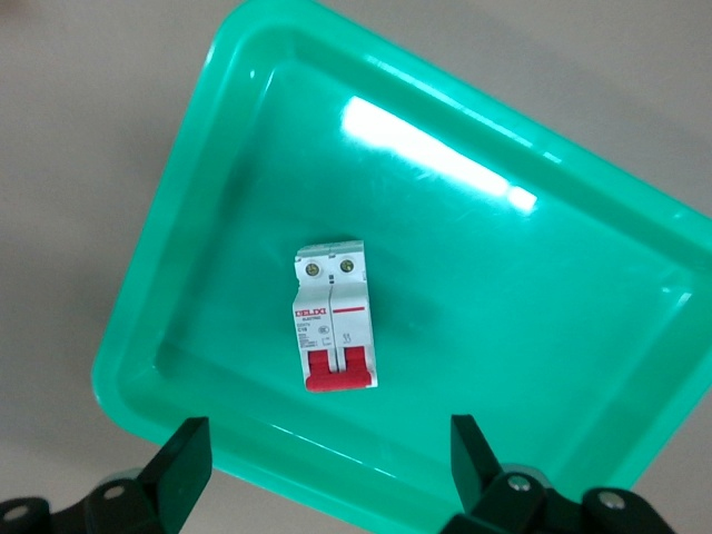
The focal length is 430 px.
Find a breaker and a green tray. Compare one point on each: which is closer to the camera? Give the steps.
Breaker: pixel (332, 310), depth ≈ 20.3 cm
Green tray: pixel (540, 283), depth ≈ 26.3 cm
Compare the depths: 20.3 < 26.3
Answer: breaker
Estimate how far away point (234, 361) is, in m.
0.279
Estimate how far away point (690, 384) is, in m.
0.247
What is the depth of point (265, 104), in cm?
23.9
